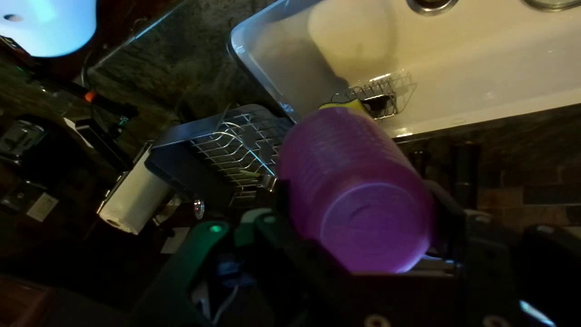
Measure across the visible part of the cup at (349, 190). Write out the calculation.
Real span ~ 9.0 cm
Endpoints: (291, 129), (417, 262)
Span in the image = sqrt((417 - 291)**2 + (262 - 129)**2) = 183 px
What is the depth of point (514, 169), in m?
0.749
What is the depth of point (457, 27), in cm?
74.6
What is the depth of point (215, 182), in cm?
105.6
